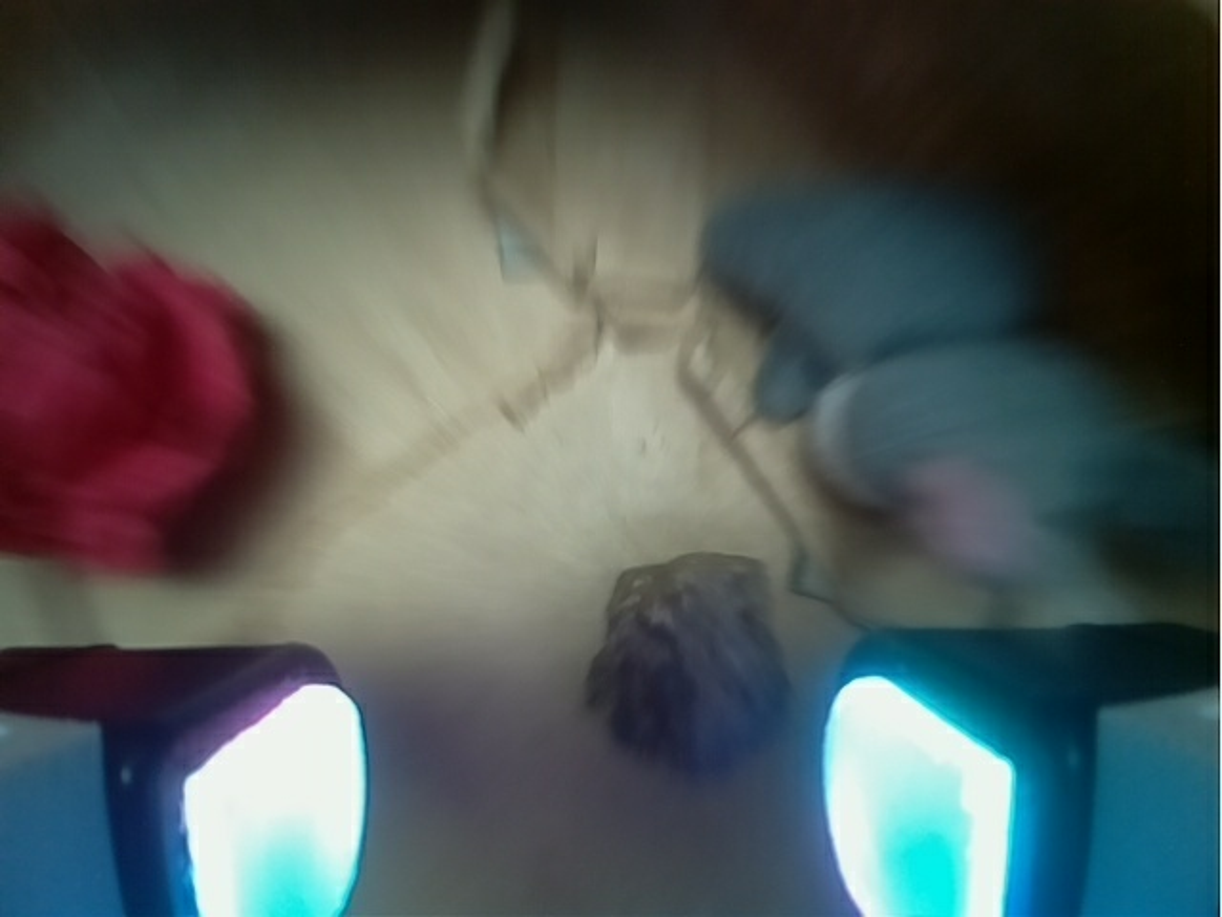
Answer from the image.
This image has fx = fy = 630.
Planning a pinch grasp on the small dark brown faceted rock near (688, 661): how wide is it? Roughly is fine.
Around 0.03 meters
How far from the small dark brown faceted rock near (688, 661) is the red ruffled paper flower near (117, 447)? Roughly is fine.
Around 0.09 meters
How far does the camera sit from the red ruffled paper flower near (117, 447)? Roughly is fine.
Around 0.08 meters
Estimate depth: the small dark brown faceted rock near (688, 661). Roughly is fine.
Around 0.10 meters
